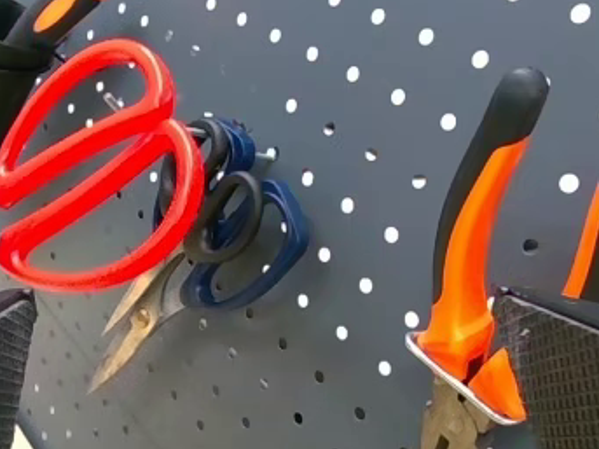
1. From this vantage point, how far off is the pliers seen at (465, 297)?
21.8 cm.
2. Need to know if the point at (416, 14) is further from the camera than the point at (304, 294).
No.
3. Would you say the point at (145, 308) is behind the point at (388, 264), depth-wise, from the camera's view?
Yes.
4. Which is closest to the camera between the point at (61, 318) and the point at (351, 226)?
The point at (351, 226).
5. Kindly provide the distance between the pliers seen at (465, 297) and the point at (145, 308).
19.2 cm.
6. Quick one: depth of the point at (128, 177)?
23.0 cm.
